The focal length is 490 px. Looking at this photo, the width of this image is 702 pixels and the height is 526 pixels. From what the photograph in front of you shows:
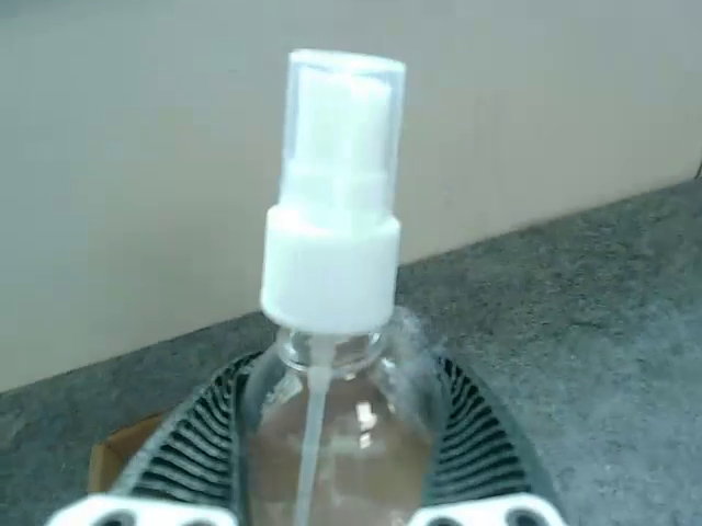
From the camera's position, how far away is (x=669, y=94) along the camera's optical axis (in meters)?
0.341

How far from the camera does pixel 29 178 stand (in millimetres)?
263

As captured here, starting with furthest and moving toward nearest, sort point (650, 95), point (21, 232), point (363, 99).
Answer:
point (650, 95), point (21, 232), point (363, 99)

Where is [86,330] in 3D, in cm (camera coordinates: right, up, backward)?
(-18.3, -4.4, -32.7)

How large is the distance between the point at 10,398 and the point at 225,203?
20.2cm

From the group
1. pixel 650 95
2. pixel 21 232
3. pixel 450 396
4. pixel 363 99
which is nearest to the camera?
pixel 363 99

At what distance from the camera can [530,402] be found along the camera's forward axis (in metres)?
0.261

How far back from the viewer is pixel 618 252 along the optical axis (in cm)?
33.7

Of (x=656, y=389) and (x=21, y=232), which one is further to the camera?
(x=21, y=232)

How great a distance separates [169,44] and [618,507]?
29.8cm

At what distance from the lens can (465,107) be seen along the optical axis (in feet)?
1.010

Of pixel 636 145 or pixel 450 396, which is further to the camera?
pixel 636 145

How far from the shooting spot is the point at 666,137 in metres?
0.362

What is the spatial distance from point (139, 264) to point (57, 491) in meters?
0.133

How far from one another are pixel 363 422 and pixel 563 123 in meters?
0.300

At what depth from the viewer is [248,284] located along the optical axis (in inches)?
13.36

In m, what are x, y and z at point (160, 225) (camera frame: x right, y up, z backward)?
(-0.122, 0.023, -0.298)

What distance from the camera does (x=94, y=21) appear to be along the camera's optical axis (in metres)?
0.230

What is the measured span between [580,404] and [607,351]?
0.134ft

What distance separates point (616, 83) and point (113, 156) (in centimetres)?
31.3

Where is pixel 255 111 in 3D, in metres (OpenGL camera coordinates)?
(-0.060, 0.084, -0.275)

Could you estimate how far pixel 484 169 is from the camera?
1.105 feet
